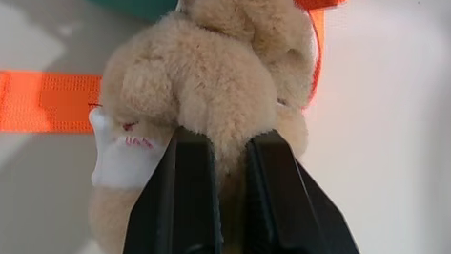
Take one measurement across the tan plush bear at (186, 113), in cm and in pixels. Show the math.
Real size ~ 5.8 cm
Endpoints: (101, 95), (305, 140)
Size in the image = sqrt((305 - 101)**2 + (140 - 95)**2) = 209 px
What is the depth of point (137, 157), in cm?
9.7
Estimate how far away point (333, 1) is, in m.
0.14
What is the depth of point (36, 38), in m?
0.16
